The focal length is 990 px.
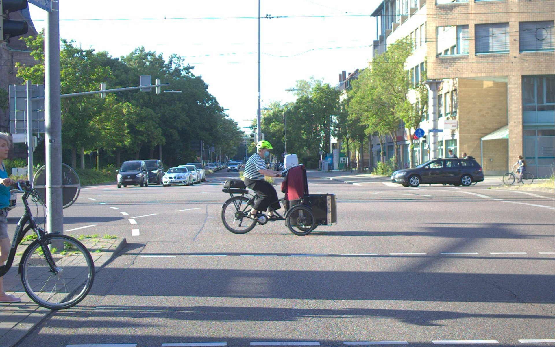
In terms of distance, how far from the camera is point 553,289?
1067 cm

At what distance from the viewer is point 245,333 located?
27.0 ft

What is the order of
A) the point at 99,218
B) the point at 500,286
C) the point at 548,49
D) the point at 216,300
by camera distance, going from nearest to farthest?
the point at 216,300
the point at 500,286
the point at 99,218
the point at 548,49

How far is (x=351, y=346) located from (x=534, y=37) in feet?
198

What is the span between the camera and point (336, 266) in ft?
41.6

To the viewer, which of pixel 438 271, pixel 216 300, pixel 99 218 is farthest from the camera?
pixel 99 218

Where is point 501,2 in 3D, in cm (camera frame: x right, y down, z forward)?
(1492, -1099, 6553)

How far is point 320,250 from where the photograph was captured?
572 inches

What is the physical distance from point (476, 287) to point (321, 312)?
2.25 m

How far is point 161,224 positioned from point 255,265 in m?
7.44

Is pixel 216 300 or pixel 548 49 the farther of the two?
pixel 548 49

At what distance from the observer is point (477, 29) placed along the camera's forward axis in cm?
6621

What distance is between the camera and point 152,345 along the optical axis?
7.80 m

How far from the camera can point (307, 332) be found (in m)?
8.21

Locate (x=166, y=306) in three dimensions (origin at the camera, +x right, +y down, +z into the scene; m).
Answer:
(-1.06, 1.33, 9.66)

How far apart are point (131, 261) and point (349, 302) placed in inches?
177

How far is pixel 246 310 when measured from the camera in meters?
9.33

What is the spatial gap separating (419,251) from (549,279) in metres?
3.08

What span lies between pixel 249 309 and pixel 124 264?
4093 mm

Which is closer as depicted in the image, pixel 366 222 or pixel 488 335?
pixel 488 335

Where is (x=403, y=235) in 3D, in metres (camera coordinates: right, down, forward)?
(2.14, 1.09, 16.63)

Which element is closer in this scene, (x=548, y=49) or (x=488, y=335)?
(x=488, y=335)

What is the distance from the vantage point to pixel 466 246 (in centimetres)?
1514
